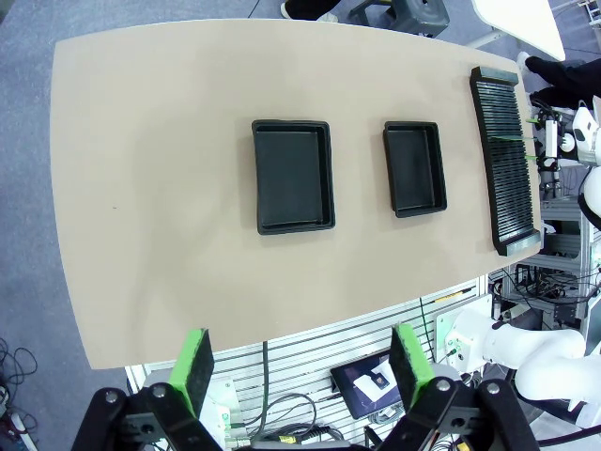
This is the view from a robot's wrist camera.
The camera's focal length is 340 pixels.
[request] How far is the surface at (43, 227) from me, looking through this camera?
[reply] Approximately 114.0 cm
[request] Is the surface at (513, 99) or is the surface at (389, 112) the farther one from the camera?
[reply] The surface at (513, 99)
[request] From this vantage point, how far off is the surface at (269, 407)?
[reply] Approximately 75.0 cm
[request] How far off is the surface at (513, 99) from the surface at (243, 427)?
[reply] Approximately 110.1 cm
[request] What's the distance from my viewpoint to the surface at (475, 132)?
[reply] Approximately 73.4 cm
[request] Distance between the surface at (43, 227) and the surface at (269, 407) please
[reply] Approximately 117.9 cm
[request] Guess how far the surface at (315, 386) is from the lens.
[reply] Approximately 79.0 cm
